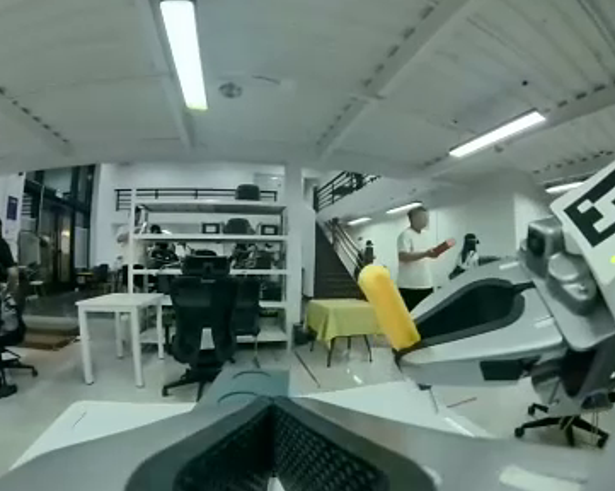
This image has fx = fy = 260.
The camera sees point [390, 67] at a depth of 211 centimeters.
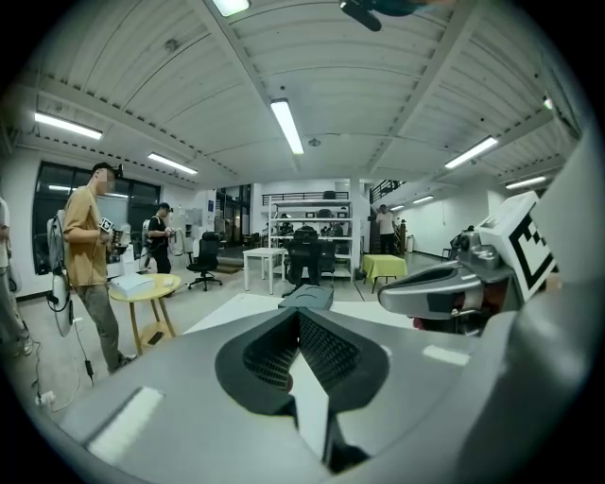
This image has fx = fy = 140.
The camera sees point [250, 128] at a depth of 203 centimeters.
